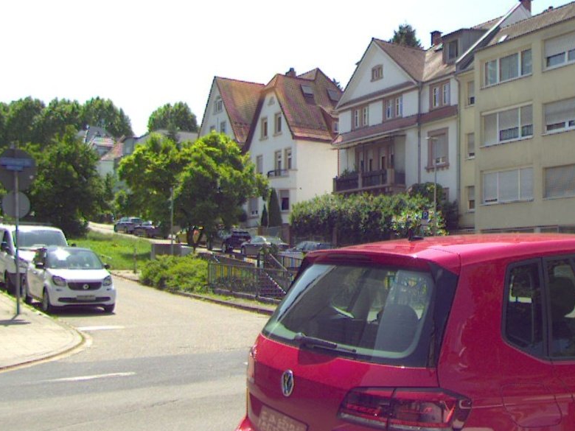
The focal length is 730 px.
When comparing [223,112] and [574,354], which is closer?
[574,354]

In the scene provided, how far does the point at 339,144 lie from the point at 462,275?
166 ft

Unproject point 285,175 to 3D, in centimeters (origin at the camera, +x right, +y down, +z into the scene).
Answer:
(-10, -309, 5896)

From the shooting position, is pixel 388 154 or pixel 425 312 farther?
pixel 388 154

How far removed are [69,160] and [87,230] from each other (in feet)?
18.5

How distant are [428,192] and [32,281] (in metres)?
28.6

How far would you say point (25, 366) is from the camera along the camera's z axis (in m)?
9.48

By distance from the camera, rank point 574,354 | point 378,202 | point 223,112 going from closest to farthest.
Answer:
point 574,354 < point 378,202 < point 223,112

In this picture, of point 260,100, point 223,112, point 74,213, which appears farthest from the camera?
point 223,112

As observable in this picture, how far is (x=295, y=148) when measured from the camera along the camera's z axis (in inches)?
2322

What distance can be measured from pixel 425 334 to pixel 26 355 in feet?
29.8

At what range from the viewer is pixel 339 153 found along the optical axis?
53.1 meters

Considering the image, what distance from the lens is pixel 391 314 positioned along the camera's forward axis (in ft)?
8.62

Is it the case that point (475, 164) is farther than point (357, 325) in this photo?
Yes

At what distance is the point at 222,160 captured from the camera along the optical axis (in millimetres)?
36017

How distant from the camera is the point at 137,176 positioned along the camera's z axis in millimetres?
38683

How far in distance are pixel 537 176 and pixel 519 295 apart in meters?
32.1

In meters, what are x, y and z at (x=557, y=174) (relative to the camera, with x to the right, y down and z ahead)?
(12.69, -1.86, 33.62)

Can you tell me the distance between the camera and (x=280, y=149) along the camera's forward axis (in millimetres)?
60705

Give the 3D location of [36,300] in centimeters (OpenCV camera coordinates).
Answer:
(-655, 214, 1928)

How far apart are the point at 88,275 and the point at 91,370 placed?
9359 mm

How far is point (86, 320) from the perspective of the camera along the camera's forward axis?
15.4 meters

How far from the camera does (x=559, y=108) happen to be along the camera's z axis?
110 ft
